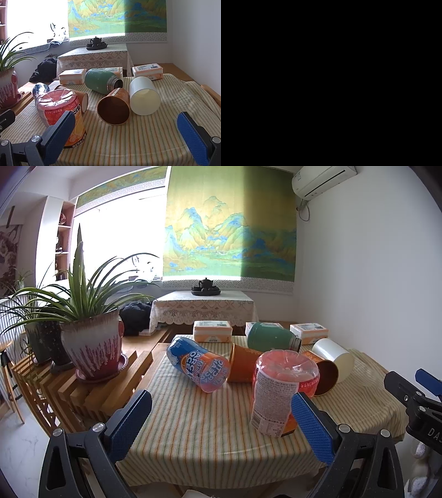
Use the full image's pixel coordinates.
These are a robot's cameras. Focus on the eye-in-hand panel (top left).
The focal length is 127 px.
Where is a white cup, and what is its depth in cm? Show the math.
Location: (143, 98)
Edges: (129, 96), (159, 93)
Size in pixels = sqrt((159 - 129)**2 + (96 - 93)**2) = 30 px
Real size ~ 7.0 cm
Distance from the camera = focal length * real size / size in pixels = 127 * 7.0 / 30 = 29.6 cm
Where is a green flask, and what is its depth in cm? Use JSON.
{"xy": [100, 83], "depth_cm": 38.7}
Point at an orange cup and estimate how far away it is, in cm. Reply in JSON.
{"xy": [113, 108], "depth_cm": 29.0}
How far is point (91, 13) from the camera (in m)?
1.658
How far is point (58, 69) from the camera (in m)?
1.176
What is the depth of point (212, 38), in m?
0.878
